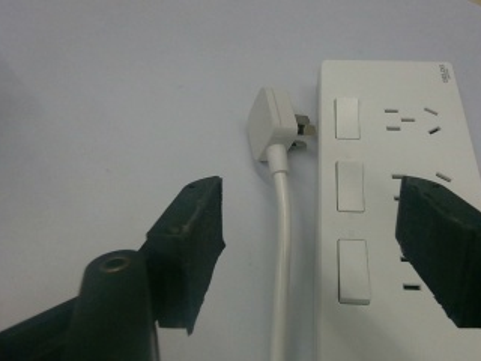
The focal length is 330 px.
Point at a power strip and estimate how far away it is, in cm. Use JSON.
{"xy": [393, 124], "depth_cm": 18.9}
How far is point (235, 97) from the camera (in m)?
0.24
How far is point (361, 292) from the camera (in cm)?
14.7
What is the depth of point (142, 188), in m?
0.20
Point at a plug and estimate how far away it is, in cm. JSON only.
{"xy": [277, 127], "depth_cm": 18.0}
